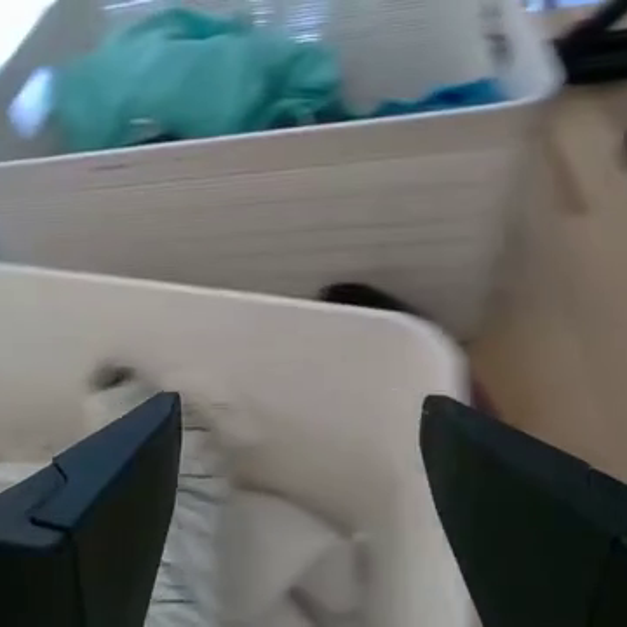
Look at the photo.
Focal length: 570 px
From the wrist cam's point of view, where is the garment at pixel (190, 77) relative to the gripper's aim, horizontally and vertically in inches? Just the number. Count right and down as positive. (-2.4, -3.3)
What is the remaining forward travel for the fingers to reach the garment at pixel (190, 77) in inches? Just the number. 15.4
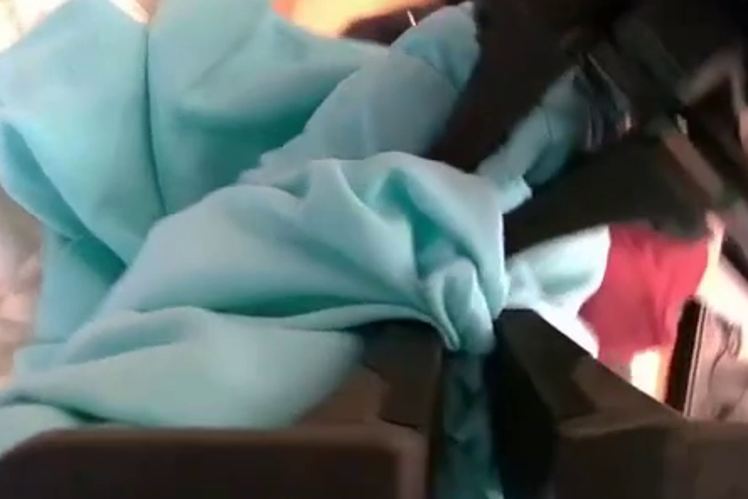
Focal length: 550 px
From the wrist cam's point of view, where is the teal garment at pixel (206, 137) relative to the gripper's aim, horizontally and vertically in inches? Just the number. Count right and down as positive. (-2.9, -0.7)
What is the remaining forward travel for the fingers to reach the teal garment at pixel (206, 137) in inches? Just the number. 3.4
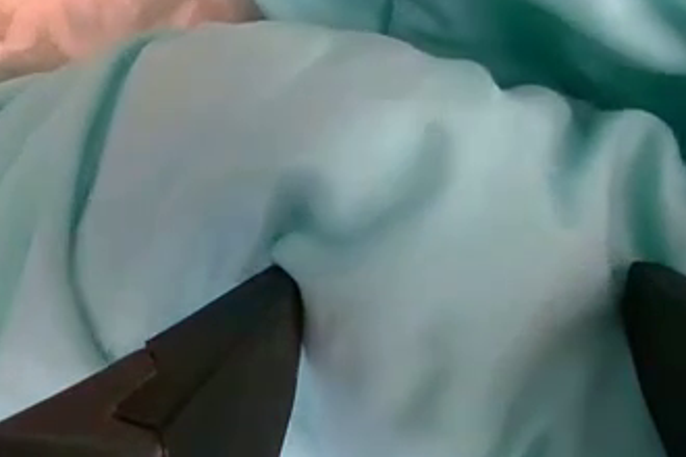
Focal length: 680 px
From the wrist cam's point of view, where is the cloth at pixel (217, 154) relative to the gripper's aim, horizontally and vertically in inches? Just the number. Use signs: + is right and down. (-1.5, -0.9)
